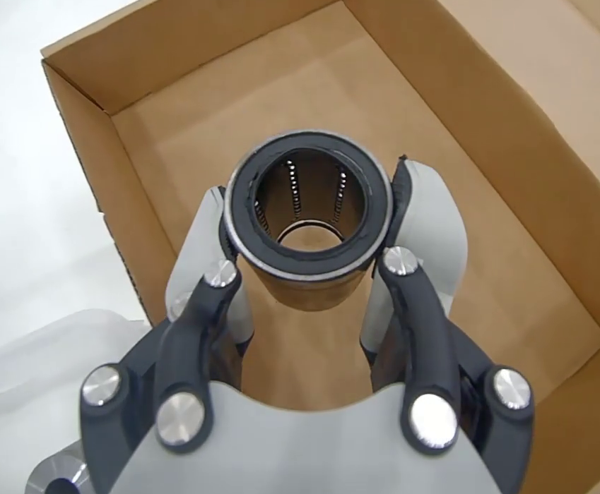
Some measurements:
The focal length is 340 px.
Input: How much distance separates the camera from the spot at (124, 310)? Reply in plain English.
Output: Close to 8.8in.
Input: How much distance separates the camera from the spot at (46, 195)? Reply in plain English.
Output: Close to 9.4in.
Input: How much distance separates the camera from the spot at (582, 213)? Reply in plain English.
Output: Close to 6.4in.
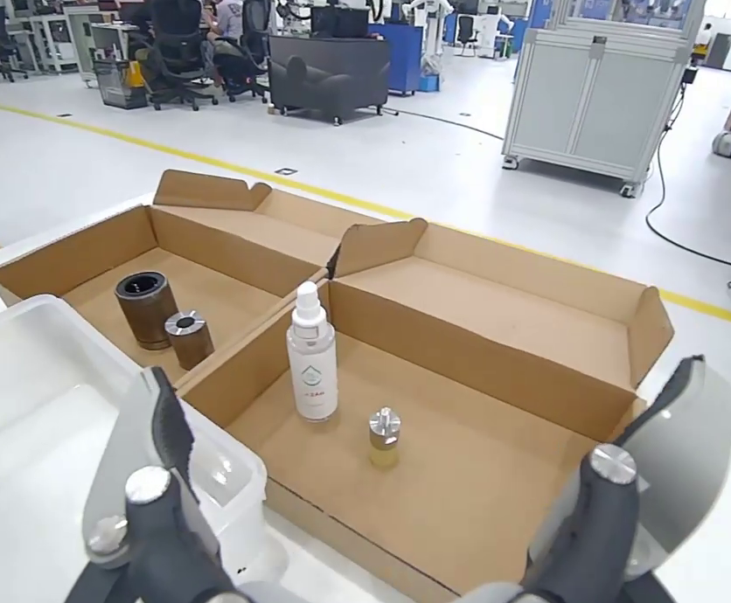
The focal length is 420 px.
Input: How much distance separates the camera from the spot at (650, 155)? Reply in plain English.
Output: Close to 84.0in.
Input: How much distance separates the camera from the spot at (343, 312)? Reply in plain English.
Output: Close to 18.6in.
Input: How much distance separates the camera from the spray bottle at (312, 365)? Reply in plain English.
Output: Close to 13.6in.
